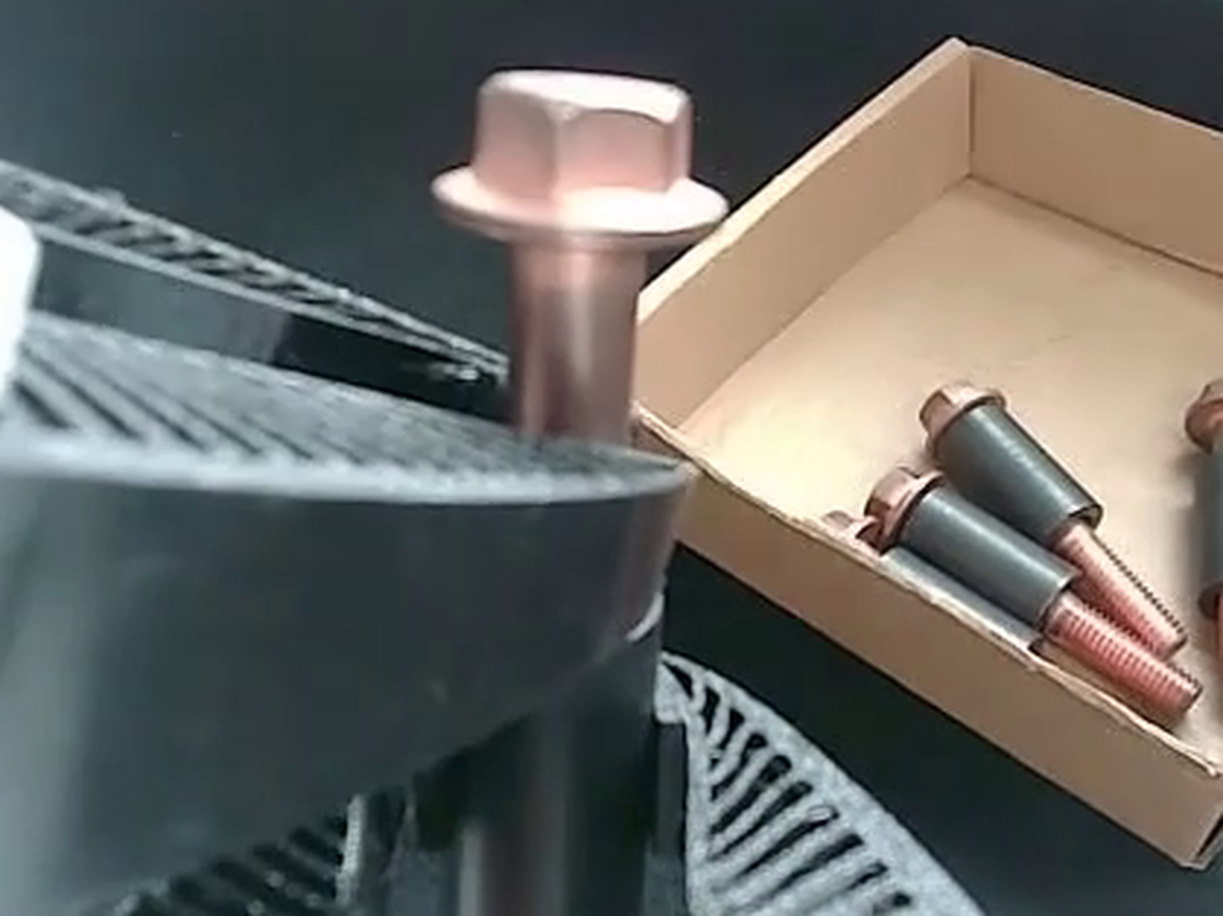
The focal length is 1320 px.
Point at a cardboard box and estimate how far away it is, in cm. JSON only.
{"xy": [1023, 231], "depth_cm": 35.8}
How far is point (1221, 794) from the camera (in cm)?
22.7
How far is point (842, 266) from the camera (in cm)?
35.2
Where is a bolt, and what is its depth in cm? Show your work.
Pixel: (985, 447)
Endpoints: (933, 391), (1172, 651)
Size in the image = √((1172 − 933)² + (651 − 391)²) = 353 px
Actual size ≈ 7.5 cm
Depth = focal length × actual size / size in the image = 1320 × 7.5 / 353 = 28.0 cm
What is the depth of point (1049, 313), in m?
0.337
